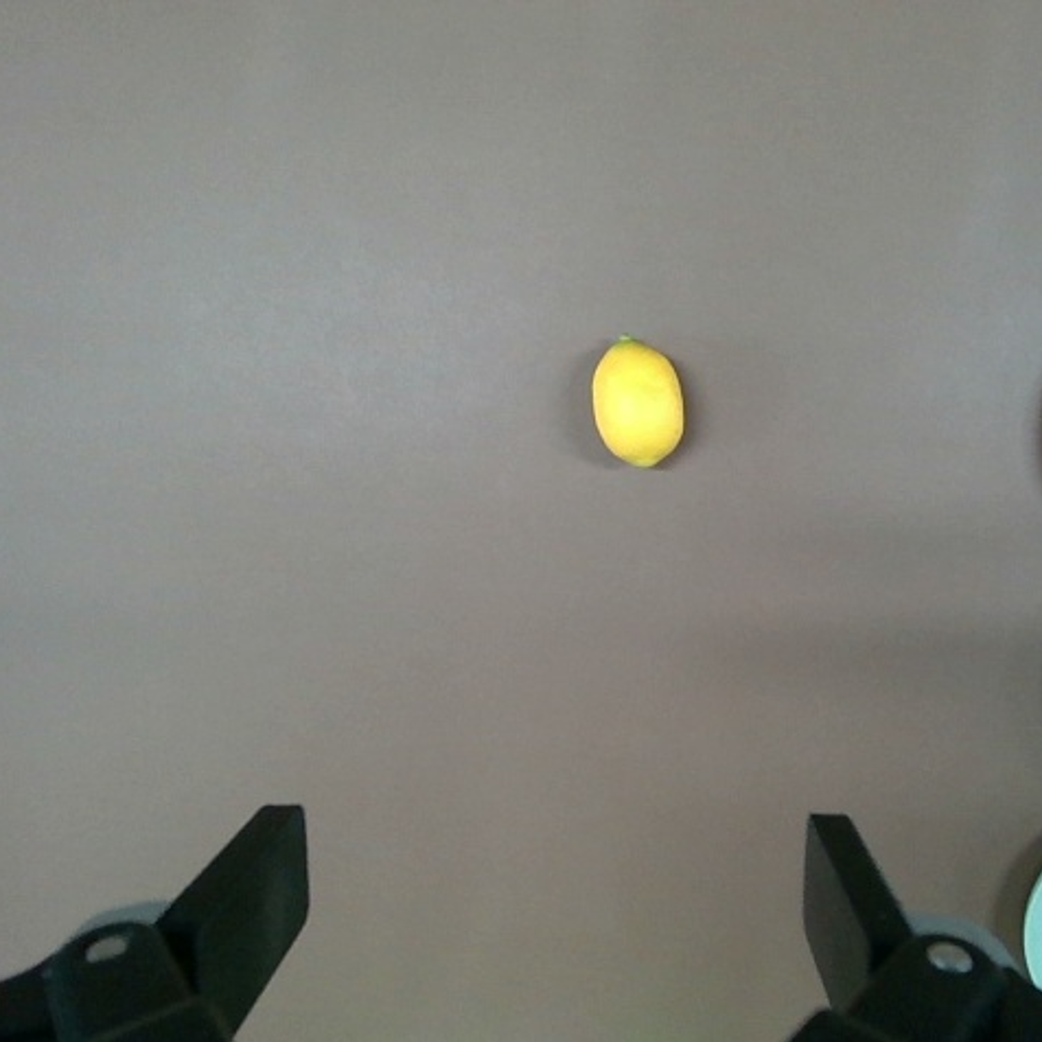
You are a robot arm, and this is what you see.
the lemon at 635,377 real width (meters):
0.060
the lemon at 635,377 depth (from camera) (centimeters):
57.5
